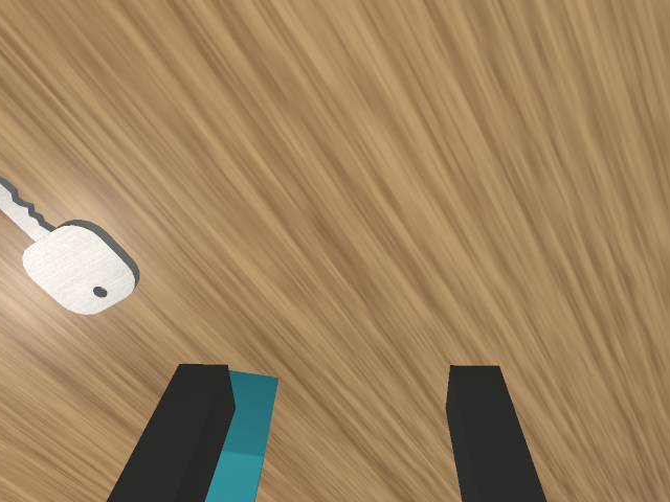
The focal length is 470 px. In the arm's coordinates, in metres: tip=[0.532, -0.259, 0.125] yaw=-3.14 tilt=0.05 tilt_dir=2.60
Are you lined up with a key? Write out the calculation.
Key: at (68, 254)
Spot straight below the gripper: (342, 289)
Error right in the image ≈ -0.075 m
Error up in the image ≈ 0.016 m
Image right, in the arm's axes = (cos(yaw), sin(yaw)) = (cos(-3.14), sin(-3.14)) = (-1.000, -0.002)
Image up, in the arm's axes = (-sin(yaw), cos(yaw)) = (0.002, -1.000)
Move = error right × image right + error up × image up = -0.075 × (-1.000, -0.002) + 0.016 × (0.002, -1.000) = (0.075, -0.016) m
Goal = tip + move = (0.532, -0.259) + (0.075, -0.016) = (0.607, -0.275) m
Distance to move = √(0.075² + (-0.016)²) = 0.077 m
Lined up (within 0.02 m)? 0.077 ≥ 0.02, so no
